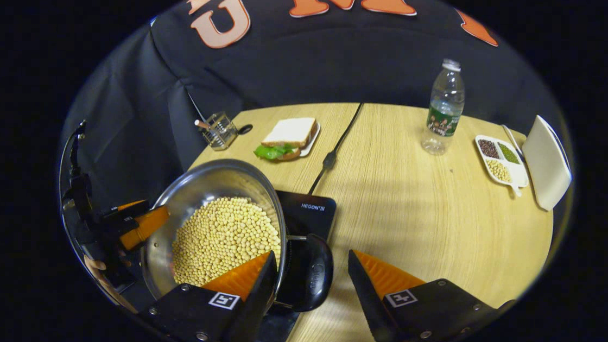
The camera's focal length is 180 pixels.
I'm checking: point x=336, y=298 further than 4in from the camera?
yes

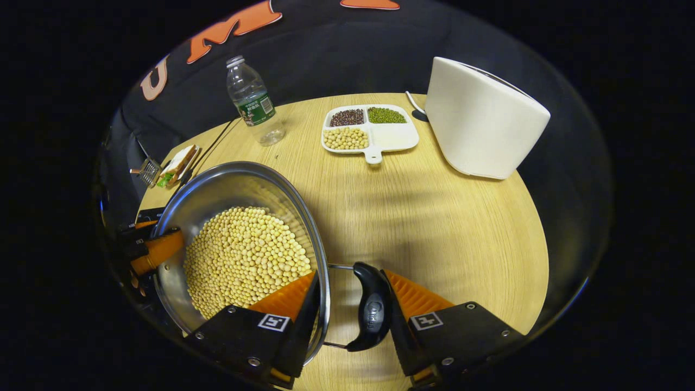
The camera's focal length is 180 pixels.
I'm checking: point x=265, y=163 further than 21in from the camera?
no

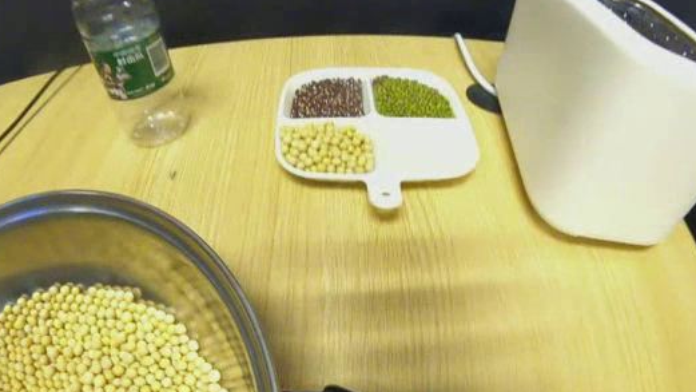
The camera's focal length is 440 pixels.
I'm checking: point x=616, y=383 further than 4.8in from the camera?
yes

